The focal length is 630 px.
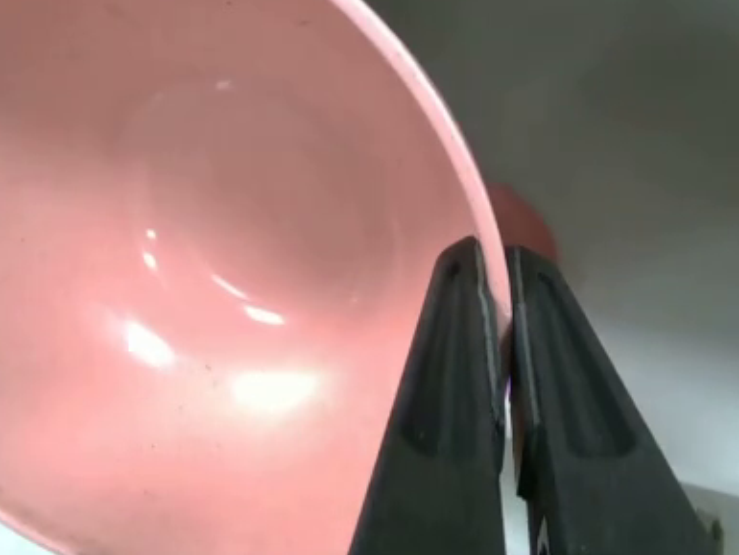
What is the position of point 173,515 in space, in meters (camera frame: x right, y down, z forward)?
(-0.051, 0.063, 0.171)

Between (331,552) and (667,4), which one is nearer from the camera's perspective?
(331,552)

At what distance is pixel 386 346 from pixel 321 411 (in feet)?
0.092

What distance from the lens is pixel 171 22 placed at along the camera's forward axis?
15.4cm

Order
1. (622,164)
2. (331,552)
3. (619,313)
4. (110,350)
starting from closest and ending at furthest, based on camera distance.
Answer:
(331,552) → (110,350) → (619,313) → (622,164)

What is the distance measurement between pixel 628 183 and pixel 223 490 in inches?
14.85

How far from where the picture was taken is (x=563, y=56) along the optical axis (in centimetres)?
55.9

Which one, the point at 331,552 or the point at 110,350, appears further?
the point at 110,350

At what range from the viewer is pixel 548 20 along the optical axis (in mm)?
602

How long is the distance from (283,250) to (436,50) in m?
0.462

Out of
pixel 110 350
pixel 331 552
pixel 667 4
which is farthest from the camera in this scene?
pixel 667 4

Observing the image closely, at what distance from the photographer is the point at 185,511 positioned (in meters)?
0.171

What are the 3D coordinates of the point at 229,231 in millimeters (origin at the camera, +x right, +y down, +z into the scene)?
(-39, -13, 186)

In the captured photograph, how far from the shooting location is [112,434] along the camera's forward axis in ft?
0.599

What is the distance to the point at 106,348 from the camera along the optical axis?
19.1 cm

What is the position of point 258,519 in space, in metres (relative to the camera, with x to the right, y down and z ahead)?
(-0.028, 0.063, 0.166)

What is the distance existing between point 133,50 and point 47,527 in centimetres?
12.1

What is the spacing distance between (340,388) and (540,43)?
50.3cm

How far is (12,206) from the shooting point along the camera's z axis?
18.1 cm

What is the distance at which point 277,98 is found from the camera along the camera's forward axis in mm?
162

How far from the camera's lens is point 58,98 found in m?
0.172

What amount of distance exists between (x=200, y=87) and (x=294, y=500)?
0.110 metres

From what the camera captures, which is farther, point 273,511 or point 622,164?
point 622,164
